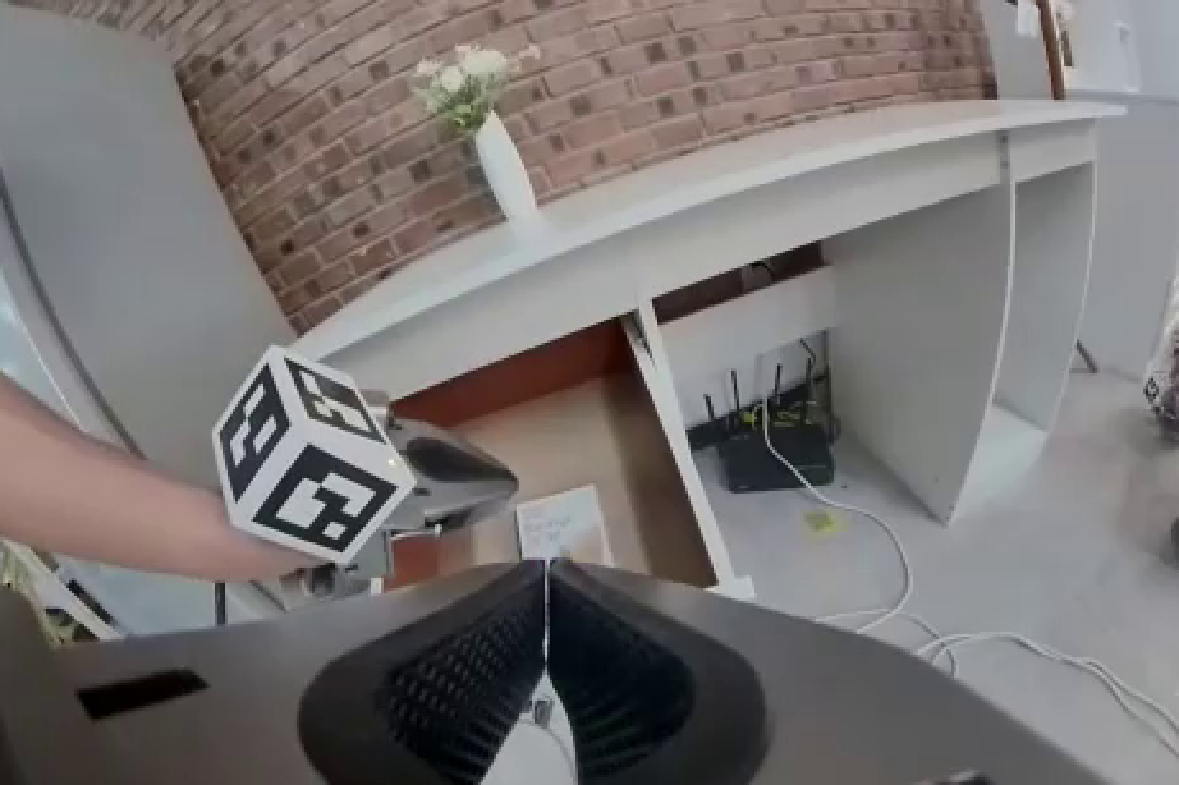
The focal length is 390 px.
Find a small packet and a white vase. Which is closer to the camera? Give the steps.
Small packet: at (566, 522), depth ≈ 38.2 cm
White vase: at (502, 164), depth ≈ 64.9 cm
Depths: 38.2 < 64.9
Closer: small packet
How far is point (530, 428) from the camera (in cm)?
47.4
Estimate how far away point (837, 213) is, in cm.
31.2
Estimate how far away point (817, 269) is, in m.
0.750
